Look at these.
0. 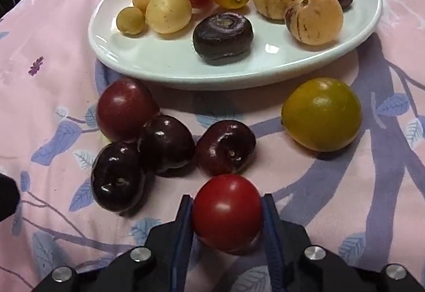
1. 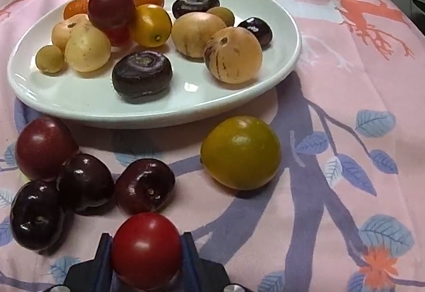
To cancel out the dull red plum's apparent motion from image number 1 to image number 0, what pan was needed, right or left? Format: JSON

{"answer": "right"}

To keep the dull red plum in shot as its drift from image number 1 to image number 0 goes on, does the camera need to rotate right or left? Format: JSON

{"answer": "right"}

